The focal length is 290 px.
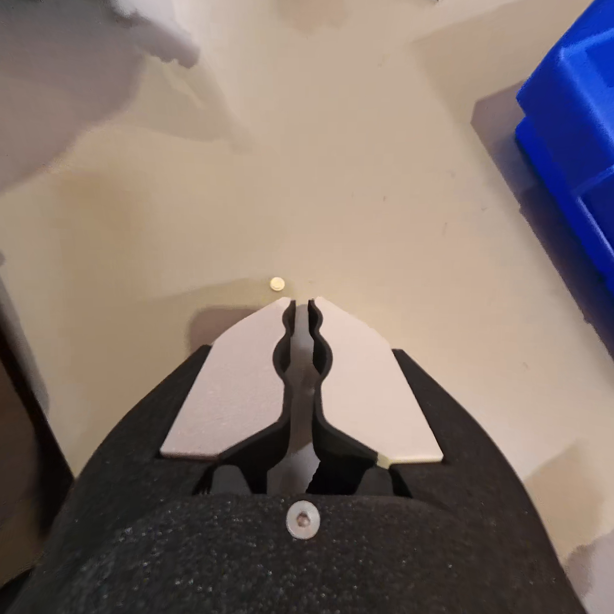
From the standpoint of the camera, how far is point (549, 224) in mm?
187

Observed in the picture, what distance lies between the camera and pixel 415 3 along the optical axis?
0.209 metres

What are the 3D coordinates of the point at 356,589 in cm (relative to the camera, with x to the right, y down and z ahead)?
(0.7, 4.2, 4.1)

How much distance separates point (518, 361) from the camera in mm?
171

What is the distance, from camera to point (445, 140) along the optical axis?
0.634ft

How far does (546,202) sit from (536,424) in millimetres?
138

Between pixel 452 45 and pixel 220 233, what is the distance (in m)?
0.204

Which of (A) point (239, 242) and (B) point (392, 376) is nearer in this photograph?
(B) point (392, 376)

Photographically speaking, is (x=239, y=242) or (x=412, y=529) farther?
(x=239, y=242)

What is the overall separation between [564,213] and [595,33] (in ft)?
0.281

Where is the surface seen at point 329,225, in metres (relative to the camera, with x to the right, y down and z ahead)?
(0.014, -0.049, 0.179)

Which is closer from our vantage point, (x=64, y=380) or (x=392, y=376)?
(x=392, y=376)

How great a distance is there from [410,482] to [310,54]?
0.248 metres

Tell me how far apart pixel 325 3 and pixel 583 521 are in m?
0.358

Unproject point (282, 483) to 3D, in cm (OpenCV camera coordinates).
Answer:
(-1.4, 9.6, 15.2)

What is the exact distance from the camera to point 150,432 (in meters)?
0.066

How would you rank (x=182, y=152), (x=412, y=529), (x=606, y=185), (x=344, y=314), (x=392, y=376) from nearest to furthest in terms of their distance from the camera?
1. (x=412, y=529)
2. (x=392, y=376)
3. (x=344, y=314)
4. (x=606, y=185)
5. (x=182, y=152)

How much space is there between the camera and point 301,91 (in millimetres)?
194

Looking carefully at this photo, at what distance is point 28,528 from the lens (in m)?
0.143

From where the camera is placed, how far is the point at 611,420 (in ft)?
0.548

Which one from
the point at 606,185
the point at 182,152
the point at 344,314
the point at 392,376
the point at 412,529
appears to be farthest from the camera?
the point at 182,152

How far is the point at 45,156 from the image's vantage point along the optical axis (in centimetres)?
17.7

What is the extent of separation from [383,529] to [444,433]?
0.030m
